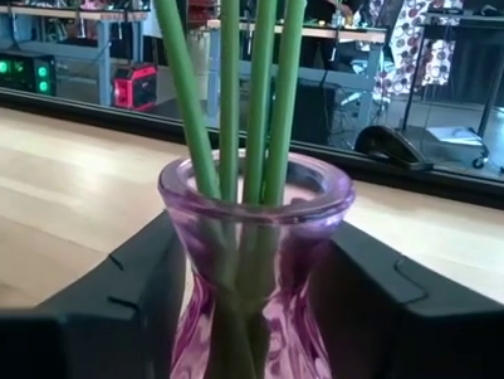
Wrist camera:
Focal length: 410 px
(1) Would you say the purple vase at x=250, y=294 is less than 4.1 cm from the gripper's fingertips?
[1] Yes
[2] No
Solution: 1
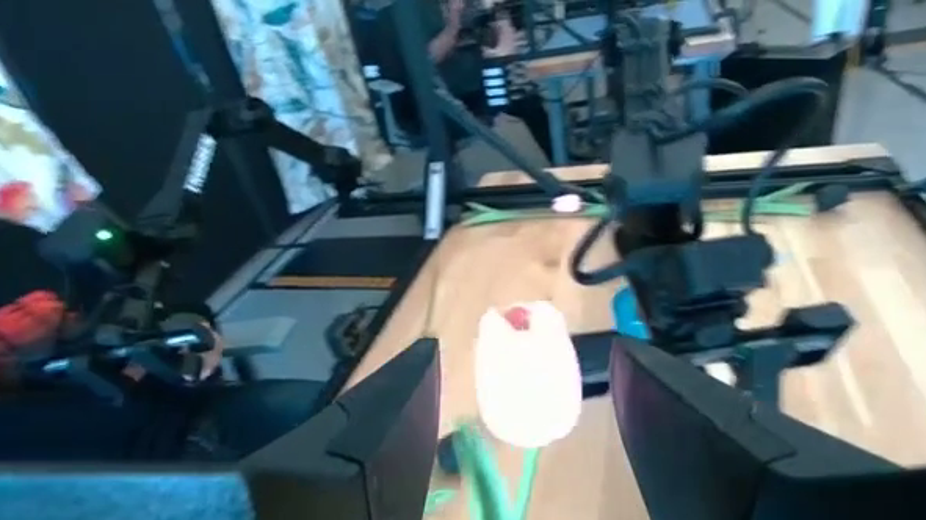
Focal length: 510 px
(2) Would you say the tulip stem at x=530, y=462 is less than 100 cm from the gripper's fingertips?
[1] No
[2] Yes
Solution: 2
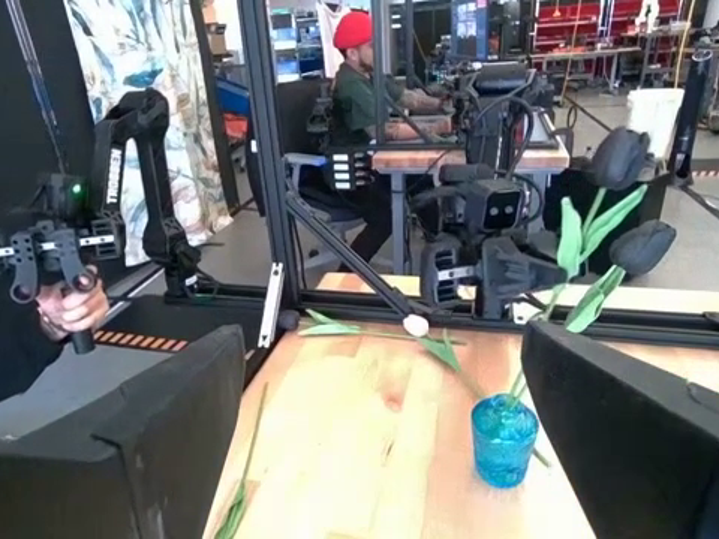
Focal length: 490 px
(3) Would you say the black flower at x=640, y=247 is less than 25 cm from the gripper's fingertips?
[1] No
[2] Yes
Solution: 1
